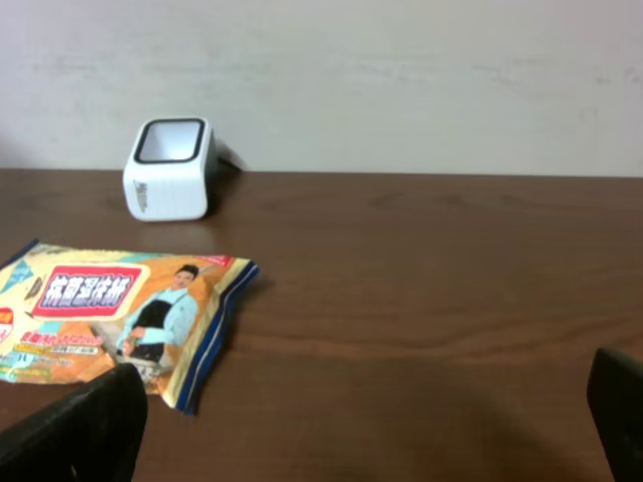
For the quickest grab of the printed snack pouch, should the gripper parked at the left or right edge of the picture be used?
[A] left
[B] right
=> A
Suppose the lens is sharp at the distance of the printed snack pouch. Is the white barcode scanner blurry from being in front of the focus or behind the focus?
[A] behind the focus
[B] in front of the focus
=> A
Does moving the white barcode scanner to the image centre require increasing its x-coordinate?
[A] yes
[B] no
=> A
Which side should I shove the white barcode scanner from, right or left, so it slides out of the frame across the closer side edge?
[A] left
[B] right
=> B
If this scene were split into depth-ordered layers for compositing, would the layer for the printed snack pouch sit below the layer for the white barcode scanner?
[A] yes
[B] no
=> B
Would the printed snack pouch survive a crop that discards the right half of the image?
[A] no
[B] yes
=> B
